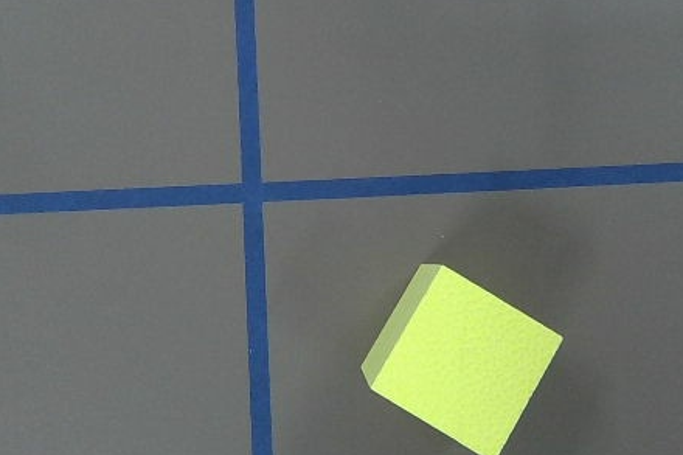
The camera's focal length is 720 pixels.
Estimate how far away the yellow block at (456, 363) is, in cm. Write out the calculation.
Actual size ≈ 5.9 cm
Edges: (423, 420), (496, 298)
Apparent size = √((496 − 423)² + (420 − 298)²) = 142 px
Distance from the camera = focal length × actual size / apparent size = 720 × 5.9 / 142 = 29.9 cm
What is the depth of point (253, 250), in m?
0.36
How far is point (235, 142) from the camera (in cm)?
36.5
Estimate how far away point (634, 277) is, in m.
0.37
